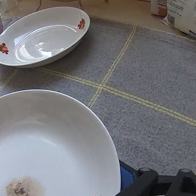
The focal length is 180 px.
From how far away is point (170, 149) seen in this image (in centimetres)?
17.6

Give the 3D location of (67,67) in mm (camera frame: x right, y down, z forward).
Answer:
(-44, -45, 268)

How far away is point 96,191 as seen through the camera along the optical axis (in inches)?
4.55

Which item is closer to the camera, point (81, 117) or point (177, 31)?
point (81, 117)

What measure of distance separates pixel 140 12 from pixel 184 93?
8.63 inches

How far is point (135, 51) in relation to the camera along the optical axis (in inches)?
10.76

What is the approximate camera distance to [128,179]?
0.102 metres

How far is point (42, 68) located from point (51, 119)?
0.460ft

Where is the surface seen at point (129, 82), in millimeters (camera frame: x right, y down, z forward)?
(41, -19, 236)

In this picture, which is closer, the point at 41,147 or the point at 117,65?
the point at 41,147

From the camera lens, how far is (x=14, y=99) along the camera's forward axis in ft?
0.523

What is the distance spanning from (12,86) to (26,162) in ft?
0.496

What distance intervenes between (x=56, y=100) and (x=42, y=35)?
0.731 feet

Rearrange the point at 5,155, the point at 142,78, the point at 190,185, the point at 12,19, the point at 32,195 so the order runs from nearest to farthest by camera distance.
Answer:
the point at 190,185, the point at 32,195, the point at 5,155, the point at 142,78, the point at 12,19

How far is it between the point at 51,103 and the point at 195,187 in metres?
0.127

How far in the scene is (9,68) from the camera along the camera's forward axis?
0.946 ft

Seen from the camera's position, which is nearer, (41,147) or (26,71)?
(41,147)

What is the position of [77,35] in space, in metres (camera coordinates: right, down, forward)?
(-0.031, -0.105, 0.301)

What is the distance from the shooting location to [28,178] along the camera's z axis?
13.8cm

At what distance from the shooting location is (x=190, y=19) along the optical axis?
26.1 cm

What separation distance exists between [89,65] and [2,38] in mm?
189

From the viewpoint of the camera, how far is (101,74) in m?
0.250

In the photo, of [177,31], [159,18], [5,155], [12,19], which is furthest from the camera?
[12,19]
